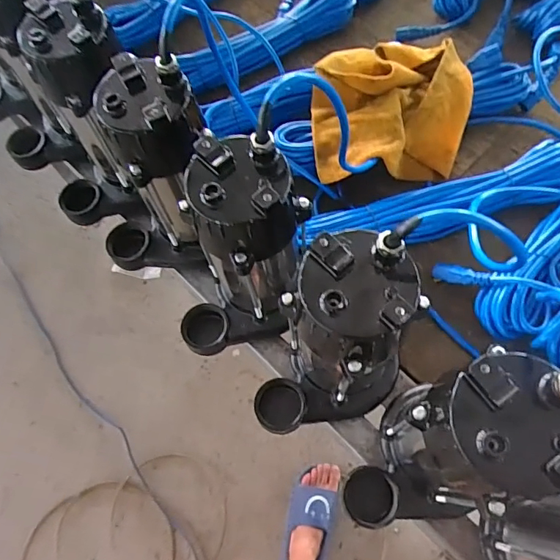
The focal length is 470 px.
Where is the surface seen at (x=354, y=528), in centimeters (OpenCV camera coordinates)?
(19.0, 63.4, 119.4)

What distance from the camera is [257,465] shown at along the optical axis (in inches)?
49.13

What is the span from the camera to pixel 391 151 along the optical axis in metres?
0.572

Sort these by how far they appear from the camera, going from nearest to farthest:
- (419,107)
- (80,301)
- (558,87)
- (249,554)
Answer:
(419,107), (558,87), (249,554), (80,301)

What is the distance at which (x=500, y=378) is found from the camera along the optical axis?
286mm

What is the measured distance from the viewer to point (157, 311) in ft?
4.903

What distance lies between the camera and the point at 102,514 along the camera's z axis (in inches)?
46.99

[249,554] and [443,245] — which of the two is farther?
[249,554]

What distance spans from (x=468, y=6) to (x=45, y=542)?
144.8 cm

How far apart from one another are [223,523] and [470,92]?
1.134 metres

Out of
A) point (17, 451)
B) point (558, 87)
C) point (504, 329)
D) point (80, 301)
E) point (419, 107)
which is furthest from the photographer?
point (80, 301)

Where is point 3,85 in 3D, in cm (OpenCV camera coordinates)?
(-43.3, -30.4, 73.0)

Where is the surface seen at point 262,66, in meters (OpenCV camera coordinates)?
(-0.027, -0.327, 0.714)

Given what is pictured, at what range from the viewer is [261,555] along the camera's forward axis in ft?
3.856

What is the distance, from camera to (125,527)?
47.07 inches

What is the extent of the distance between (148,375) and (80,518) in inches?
16.43

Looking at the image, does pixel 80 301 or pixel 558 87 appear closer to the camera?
pixel 558 87

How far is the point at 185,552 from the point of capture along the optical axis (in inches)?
46.40

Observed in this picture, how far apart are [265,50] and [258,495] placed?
1.050m

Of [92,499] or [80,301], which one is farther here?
[80,301]

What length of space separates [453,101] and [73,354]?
4.031 feet

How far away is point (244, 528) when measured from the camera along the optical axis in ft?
3.942

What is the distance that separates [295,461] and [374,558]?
11.82 inches
